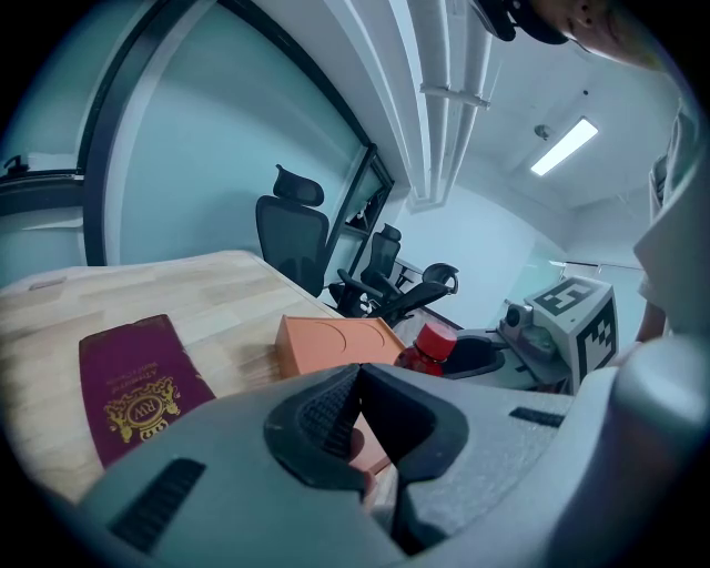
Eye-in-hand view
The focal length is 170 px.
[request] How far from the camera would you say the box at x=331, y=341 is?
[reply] 1.0 feet
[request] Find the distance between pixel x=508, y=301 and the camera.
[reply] 8.3 feet
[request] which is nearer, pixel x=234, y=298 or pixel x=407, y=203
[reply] Pixel x=234, y=298
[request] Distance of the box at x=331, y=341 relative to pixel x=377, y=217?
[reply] 7.6 feet
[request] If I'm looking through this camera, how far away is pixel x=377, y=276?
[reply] 5.8 feet
